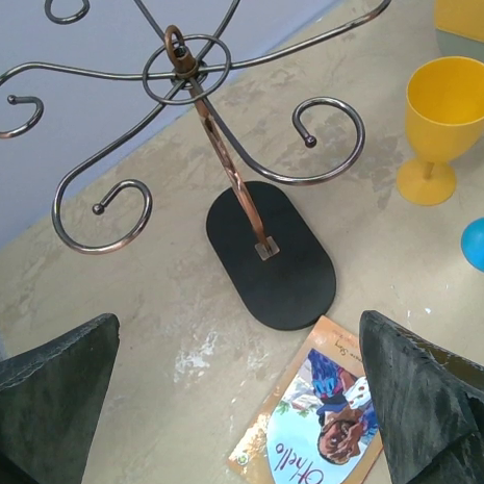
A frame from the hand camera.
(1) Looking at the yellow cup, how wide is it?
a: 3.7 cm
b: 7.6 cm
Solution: b: 7.6 cm
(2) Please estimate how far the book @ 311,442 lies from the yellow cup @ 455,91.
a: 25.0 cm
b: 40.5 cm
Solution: b: 40.5 cm
